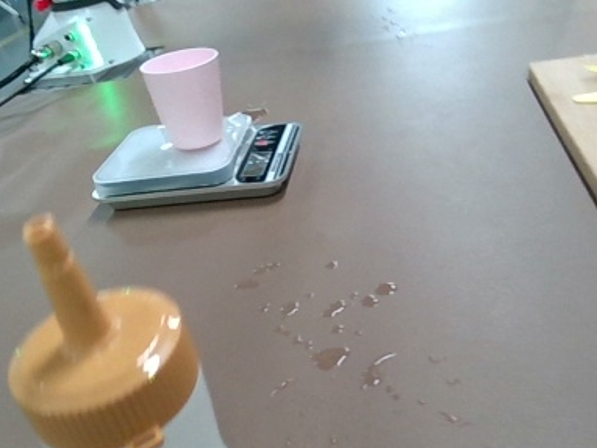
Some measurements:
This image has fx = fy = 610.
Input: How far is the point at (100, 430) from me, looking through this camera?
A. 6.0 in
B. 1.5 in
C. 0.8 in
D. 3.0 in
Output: A
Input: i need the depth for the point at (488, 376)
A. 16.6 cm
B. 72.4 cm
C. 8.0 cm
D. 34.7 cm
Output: D
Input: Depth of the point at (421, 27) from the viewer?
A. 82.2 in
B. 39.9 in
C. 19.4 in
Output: B
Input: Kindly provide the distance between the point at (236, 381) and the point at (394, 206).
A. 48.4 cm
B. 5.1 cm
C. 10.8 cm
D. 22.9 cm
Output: D
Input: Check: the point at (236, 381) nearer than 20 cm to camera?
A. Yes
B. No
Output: B
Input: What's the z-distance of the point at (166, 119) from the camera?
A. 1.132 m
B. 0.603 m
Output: B
